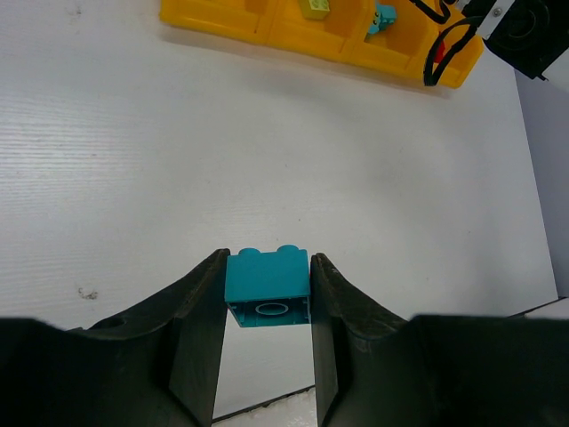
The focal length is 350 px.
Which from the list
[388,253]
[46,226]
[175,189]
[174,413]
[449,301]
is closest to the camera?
[174,413]

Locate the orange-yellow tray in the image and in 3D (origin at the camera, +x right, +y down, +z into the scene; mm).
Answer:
[222,22], at (-63, -211, 370)

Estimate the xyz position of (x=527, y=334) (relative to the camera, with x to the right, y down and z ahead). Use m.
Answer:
(0.024, 0.011, 0.033)

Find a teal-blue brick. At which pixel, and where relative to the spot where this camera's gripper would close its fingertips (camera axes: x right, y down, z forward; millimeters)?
(267, 280), offset (0, 6, -20)

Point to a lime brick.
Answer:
(315,7)

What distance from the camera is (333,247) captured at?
1.449 feet

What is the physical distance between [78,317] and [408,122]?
50.8 centimetres

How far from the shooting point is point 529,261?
0.654 m

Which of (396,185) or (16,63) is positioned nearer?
(16,63)

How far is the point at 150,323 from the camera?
0.240ft

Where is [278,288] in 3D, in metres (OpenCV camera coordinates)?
(-0.001, 0.025, 0.127)

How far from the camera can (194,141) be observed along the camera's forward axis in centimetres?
37.3

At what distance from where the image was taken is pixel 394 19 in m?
0.513

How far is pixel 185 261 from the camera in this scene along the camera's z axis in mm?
352

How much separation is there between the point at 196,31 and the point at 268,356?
37.3cm

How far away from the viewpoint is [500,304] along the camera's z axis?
591mm

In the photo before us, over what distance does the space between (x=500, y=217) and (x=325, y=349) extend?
2.182 feet

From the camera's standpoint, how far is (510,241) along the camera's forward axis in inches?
24.94

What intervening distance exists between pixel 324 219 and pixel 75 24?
336 millimetres

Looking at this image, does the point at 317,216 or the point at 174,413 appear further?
the point at 317,216
